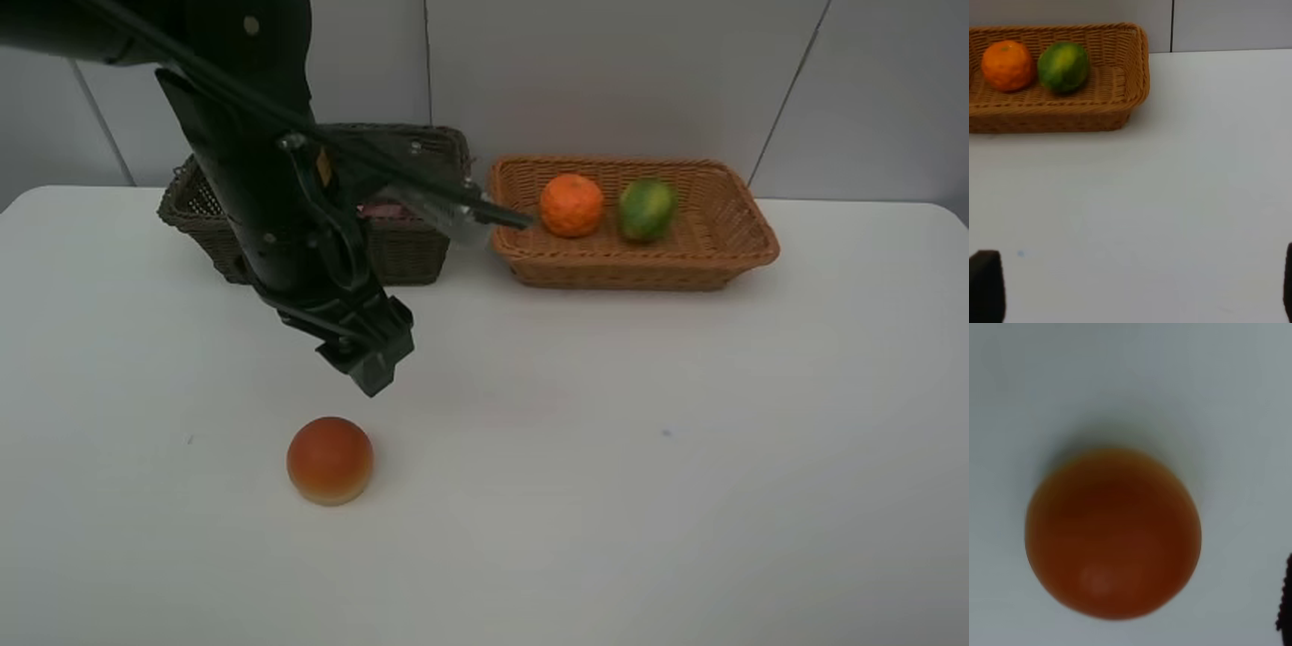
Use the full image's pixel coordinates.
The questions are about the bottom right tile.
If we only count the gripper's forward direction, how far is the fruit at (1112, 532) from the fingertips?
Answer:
Looks like 7 cm.
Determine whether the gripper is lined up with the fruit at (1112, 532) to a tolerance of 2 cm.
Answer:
No.
